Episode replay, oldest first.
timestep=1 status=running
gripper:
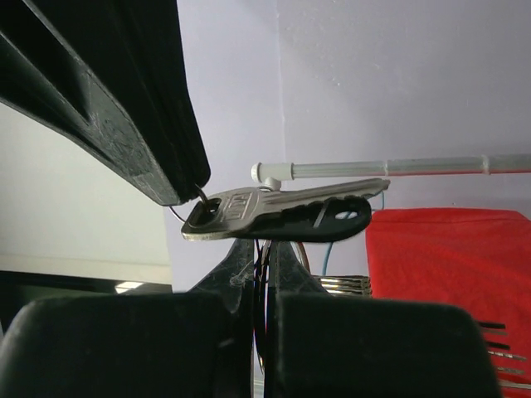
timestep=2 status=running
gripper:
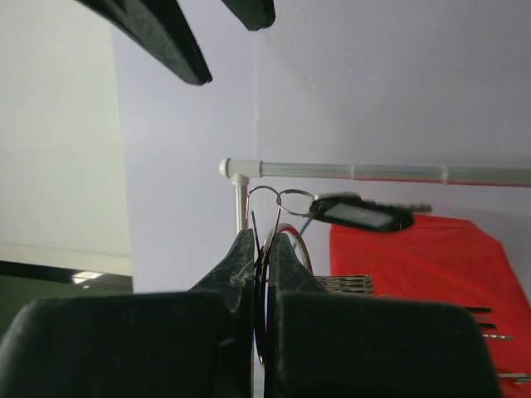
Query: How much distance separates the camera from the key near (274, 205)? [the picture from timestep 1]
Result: 8.8 cm.
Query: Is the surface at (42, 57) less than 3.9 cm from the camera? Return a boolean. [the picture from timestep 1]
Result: False
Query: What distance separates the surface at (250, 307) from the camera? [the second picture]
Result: 7.1 cm.
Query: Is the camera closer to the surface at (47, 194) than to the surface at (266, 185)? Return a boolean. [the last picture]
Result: False
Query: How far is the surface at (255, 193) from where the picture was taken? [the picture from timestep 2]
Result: 75.2 cm.
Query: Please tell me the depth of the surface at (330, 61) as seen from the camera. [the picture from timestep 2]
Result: 66.3 cm.
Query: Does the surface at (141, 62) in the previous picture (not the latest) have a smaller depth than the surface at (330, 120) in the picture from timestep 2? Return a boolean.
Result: True
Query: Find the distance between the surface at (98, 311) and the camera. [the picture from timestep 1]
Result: 3.4 cm.
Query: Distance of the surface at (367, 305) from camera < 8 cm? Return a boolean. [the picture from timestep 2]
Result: True
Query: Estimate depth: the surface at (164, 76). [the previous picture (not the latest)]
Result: 8.5 cm.
